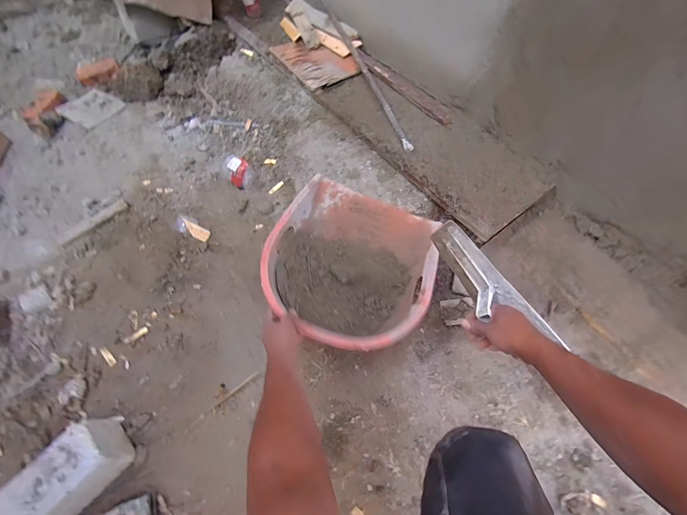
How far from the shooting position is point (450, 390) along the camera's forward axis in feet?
2.413

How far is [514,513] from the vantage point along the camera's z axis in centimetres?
35.4

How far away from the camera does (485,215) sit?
2.691 feet

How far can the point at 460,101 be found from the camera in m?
0.981

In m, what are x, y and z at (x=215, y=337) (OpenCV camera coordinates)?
(-0.325, 0.205, 0.789)

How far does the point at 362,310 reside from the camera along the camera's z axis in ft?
2.600

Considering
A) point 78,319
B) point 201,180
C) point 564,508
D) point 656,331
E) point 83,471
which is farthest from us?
point 201,180

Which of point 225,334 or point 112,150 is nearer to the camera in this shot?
point 225,334

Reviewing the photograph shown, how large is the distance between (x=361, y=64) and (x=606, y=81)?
0.714 metres

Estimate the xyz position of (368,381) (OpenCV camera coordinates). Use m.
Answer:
(0.060, 0.297, 0.744)

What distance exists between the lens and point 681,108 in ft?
2.037

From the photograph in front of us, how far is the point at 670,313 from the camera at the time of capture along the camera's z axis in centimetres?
78.7

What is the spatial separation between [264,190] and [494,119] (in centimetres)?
74.7

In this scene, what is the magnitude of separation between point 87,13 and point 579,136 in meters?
2.188

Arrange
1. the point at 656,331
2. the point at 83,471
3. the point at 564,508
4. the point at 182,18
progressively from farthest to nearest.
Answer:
the point at 182,18 → the point at 656,331 → the point at 564,508 → the point at 83,471

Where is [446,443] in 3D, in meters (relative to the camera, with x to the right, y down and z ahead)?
(0.147, 0.267, 0.443)

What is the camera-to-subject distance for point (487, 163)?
0.893m

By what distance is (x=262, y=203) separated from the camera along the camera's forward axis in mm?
995

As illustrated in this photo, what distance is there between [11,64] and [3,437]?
5.333 ft

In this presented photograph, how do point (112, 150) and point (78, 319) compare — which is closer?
point (78, 319)

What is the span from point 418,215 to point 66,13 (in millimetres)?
2019

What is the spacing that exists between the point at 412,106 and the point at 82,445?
46.84 inches

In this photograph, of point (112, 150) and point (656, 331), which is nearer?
point (656, 331)
